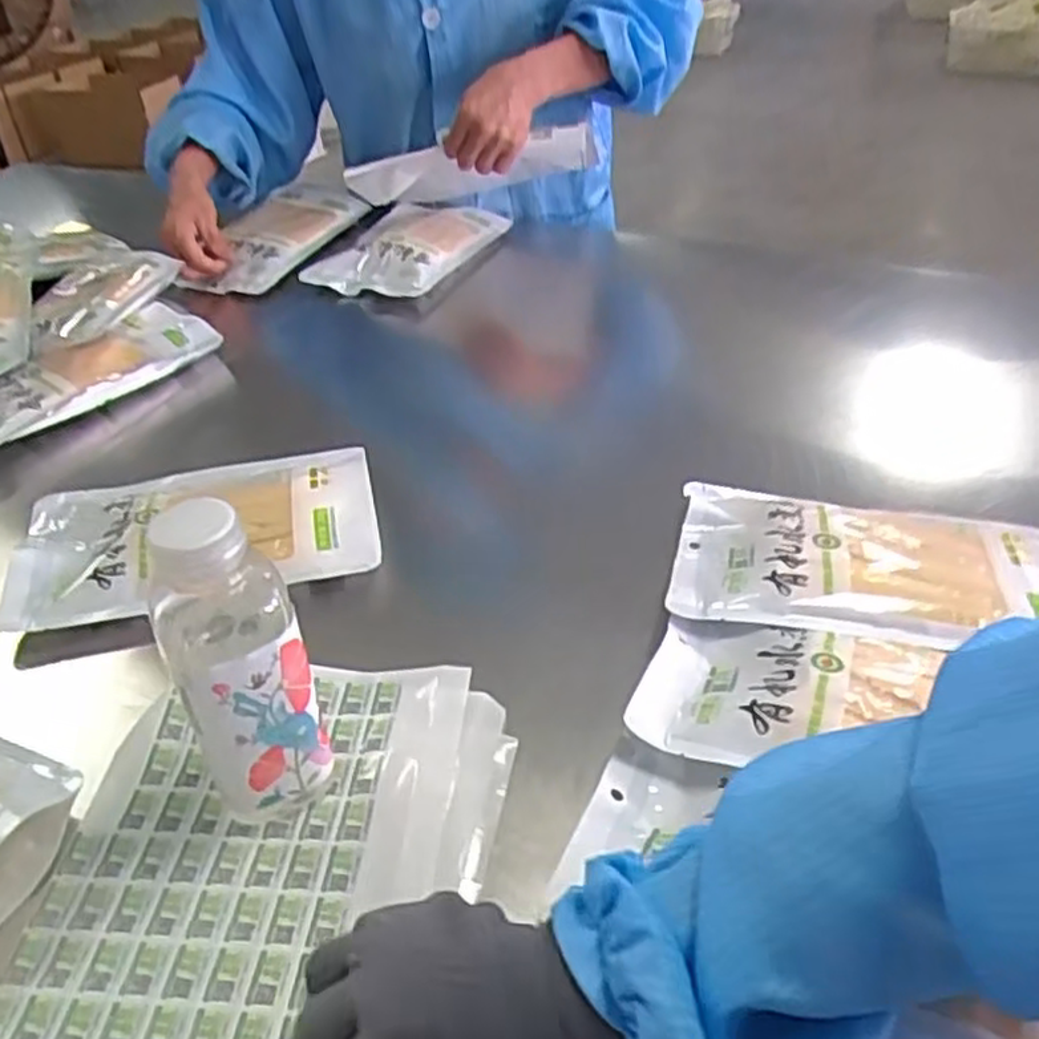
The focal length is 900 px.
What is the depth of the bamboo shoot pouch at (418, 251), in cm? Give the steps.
Endpoints: (298, 278), (511, 221)
Actual span: about 26.5 cm
Apparent span = sqrt((511 - 298)^2 + (278 - 221)^2) = 220 px
Depth = focal length * actual span / apparent span = 900 * 26.5 / 220 = 108.4 cm
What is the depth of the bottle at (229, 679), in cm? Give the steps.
Endpoints: (182, 501), (287, 812)
Actual span: about 16.7 cm
Apparent span = sqrt((287 - 182)^2 + (812 - 501)^2) = 328 px
Depth = focal length * actual span / apparent span = 900 * 16.7 / 328 = 45.8 cm
